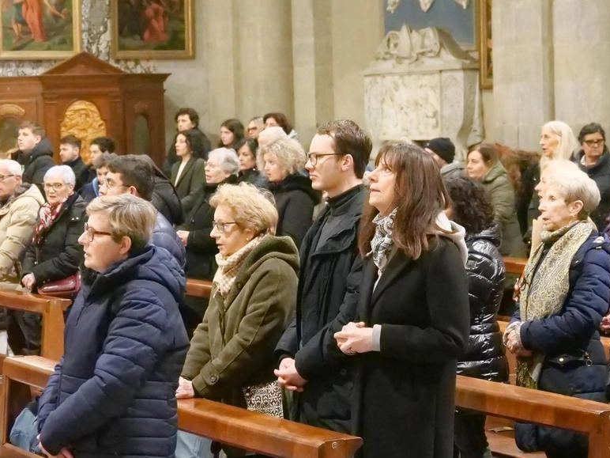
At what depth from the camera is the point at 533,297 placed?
5.80m

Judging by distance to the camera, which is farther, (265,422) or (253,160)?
(253,160)

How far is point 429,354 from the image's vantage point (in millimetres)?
4341

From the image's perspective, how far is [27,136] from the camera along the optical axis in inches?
463

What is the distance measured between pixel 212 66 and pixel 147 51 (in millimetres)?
844

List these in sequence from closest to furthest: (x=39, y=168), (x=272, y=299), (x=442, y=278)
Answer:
(x=442, y=278)
(x=272, y=299)
(x=39, y=168)

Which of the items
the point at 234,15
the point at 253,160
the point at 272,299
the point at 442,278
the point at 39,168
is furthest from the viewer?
the point at 234,15

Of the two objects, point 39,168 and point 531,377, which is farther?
point 39,168

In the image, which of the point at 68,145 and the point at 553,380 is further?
the point at 68,145

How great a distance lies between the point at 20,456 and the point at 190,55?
11.4 meters

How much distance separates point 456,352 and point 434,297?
195 mm

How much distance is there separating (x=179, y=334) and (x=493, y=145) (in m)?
5.77

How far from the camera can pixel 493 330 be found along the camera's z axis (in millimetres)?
5838

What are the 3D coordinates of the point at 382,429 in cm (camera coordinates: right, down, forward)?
(26, 66, 440)

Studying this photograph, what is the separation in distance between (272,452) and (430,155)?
1216mm

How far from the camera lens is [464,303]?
442 centimetres

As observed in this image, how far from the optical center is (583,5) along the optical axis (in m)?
11.5

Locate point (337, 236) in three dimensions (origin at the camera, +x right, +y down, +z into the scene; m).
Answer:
(0.12, 0.03, 4.97)

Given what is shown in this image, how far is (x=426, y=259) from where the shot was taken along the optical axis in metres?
4.38

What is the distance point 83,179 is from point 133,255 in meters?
7.23

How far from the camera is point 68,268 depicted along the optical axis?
333 inches

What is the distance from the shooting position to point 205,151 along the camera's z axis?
453 inches

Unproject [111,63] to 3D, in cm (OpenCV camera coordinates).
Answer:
(-236, -201, 1610)
